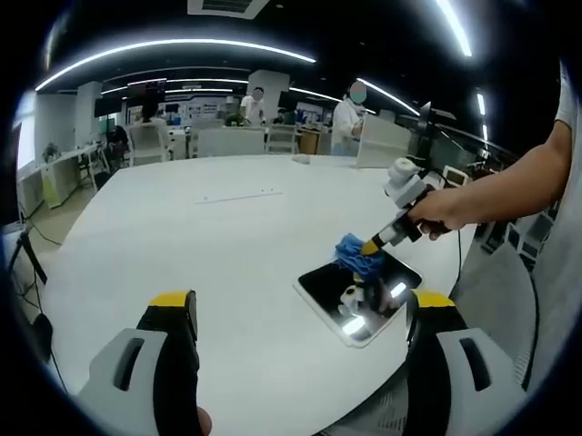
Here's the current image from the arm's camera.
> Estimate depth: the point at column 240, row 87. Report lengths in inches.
196.6 in
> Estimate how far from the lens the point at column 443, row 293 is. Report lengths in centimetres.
31.0 cm
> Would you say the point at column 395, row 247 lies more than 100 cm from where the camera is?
nope
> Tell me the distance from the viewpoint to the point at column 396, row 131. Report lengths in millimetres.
1319 mm
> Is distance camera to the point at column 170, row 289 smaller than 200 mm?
nope
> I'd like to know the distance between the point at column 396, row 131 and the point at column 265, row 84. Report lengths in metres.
5.009 m
